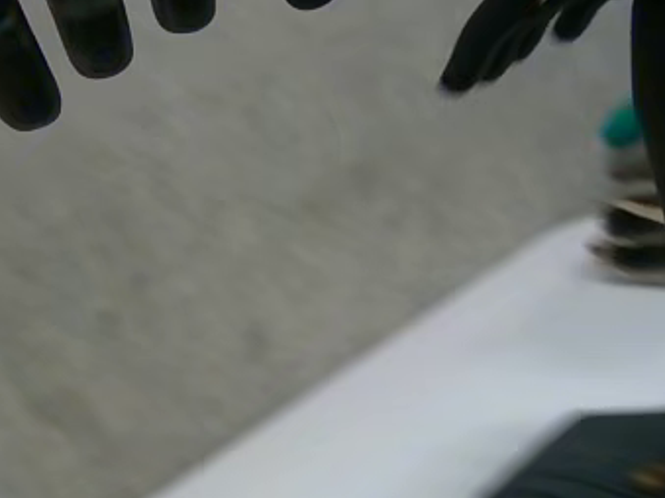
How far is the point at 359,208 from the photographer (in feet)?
2.594

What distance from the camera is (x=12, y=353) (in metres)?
0.592

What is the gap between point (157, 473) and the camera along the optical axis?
2.113 feet

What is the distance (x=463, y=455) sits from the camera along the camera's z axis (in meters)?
0.464

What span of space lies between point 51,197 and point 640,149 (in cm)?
47.4

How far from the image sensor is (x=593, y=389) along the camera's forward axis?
47.6cm

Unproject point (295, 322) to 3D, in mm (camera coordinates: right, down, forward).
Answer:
(-36, 71, 735)

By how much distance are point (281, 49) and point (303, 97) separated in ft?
0.160

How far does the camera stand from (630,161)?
0.629 meters

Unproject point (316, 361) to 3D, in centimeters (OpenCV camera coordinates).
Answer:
(-1.5, 11.0, 74.2)

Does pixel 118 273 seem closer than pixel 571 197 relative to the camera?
Yes

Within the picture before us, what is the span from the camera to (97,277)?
0.636 meters

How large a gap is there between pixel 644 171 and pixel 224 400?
1.317 ft

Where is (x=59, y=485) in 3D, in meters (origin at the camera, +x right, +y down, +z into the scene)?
(-0.217, 0.188, 0.599)

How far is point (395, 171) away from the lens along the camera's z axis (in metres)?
0.822

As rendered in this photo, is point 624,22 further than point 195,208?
Yes

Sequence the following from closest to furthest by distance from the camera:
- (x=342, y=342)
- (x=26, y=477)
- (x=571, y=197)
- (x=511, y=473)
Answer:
1. (x=511, y=473)
2. (x=26, y=477)
3. (x=342, y=342)
4. (x=571, y=197)

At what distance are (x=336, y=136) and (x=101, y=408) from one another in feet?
1.150

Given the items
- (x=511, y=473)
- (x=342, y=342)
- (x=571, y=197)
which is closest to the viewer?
(x=511, y=473)

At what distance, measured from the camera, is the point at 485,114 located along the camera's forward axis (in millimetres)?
903

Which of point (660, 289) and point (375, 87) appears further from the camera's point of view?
point (375, 87)

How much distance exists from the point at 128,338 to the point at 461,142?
44.0 centimetres

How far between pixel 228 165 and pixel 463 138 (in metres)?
0.300
